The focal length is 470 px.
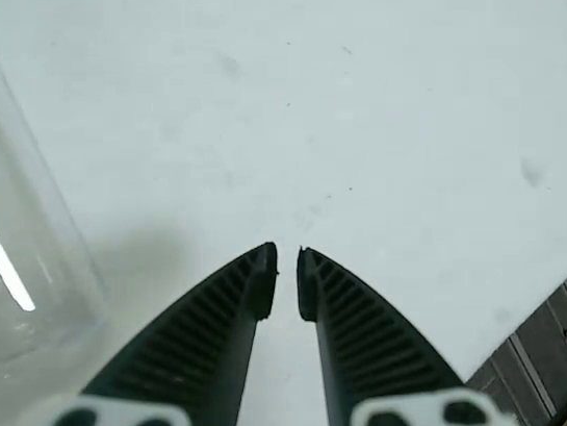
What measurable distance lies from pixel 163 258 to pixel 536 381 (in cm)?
110.9

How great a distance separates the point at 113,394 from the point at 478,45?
0.193m

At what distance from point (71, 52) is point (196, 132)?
4.3cm

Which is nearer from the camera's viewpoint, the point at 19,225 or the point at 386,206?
the point at 19,225

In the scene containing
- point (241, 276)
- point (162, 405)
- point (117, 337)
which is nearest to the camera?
point (162, 405)

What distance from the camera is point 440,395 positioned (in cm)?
7.9

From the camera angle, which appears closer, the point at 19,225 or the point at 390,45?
the point at 19,225

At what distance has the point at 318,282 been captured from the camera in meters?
0.117

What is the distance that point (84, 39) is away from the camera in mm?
147

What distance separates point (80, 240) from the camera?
148mm

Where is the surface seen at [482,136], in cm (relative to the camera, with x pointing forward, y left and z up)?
(20.3, -8.8, 3.4)

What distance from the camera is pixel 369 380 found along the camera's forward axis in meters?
0.087

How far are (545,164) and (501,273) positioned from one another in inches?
2.25

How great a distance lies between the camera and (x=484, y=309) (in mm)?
206

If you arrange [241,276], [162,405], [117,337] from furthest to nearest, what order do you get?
[117,337] > [241,276] > [162,405]

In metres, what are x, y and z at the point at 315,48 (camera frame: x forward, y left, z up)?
(0.173, -0.012, 0.061)

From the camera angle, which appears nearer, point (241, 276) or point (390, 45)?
point (241, 276)

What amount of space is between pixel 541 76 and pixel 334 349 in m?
0.186

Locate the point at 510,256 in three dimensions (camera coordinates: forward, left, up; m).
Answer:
(0.211, -0.104, -0.020)

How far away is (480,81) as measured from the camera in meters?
0.201

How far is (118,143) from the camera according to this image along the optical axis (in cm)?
15.1

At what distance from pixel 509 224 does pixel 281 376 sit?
12.3 cm

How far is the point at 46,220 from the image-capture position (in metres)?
0.144
